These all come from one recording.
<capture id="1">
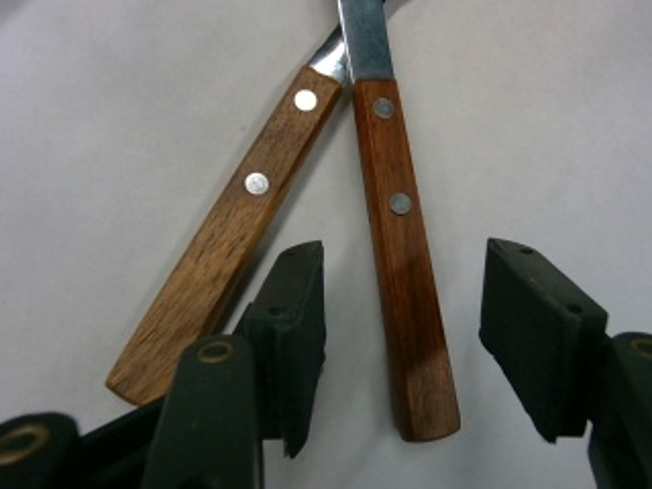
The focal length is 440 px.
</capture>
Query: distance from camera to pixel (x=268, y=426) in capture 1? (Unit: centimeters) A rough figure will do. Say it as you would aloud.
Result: seven centimetres
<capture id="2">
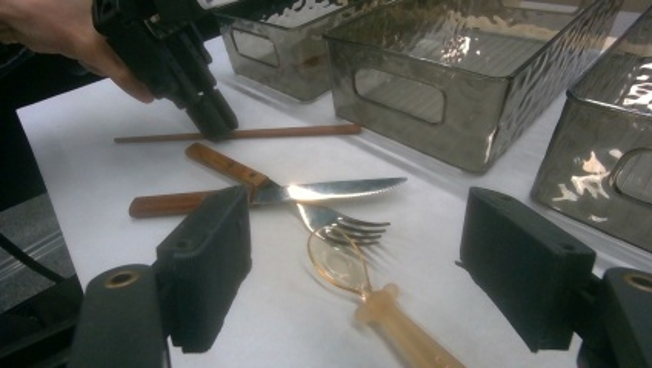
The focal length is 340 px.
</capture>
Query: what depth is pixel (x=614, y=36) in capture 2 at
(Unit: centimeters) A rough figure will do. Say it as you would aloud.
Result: thirty-four centimetres
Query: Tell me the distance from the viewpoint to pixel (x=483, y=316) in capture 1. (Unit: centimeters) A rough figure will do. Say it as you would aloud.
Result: eleven centimetres
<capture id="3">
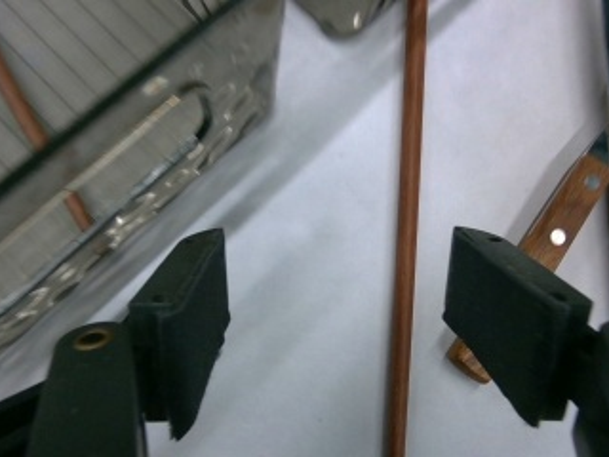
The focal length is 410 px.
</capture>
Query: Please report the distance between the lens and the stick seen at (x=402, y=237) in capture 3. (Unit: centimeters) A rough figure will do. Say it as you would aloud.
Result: sixteen centimetres
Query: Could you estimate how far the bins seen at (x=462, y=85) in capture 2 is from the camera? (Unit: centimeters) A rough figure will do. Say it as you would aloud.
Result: twenty centimetres
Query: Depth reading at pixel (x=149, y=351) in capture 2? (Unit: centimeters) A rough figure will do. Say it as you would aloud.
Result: five centimetres
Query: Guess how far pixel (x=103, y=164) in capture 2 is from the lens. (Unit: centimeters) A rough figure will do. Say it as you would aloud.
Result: thirty-one centimetres
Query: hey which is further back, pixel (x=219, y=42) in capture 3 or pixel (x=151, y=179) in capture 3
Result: pixel (x=151, y=179) in capture 3
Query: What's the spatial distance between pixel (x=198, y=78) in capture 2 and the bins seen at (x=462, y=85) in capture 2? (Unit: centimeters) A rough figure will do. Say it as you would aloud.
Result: twenty-two centimetres
